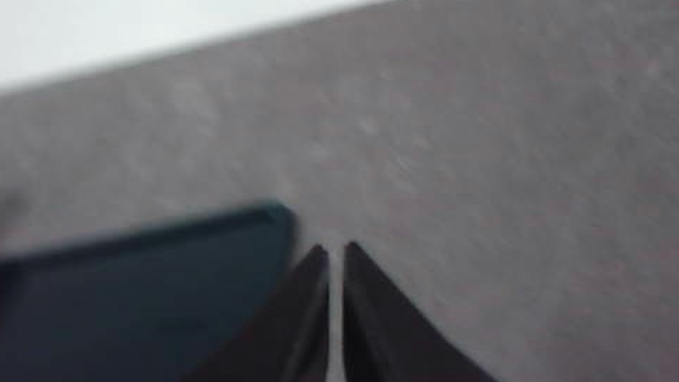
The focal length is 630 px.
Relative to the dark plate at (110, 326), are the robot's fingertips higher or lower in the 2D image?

higher

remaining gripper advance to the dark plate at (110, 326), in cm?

19.7

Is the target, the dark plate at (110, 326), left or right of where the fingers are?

left

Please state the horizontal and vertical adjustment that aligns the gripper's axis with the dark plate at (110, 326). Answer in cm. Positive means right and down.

[-13.0, 17.8]

